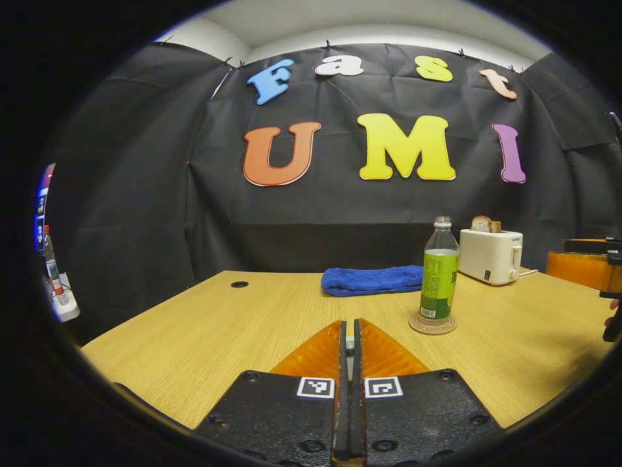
- Which is farther from the spot the photo was taken from, the surface at column 474, row 241 or the surface at column 364, row 170?
- The surface at column 364, row 170
- the surface at column 352, row 275 further from lens than the surface at column 209, row 105
Yes or no?
- No
- Depth reading at the surface at column 453, row 200? No need to be exact.
- 57 cm
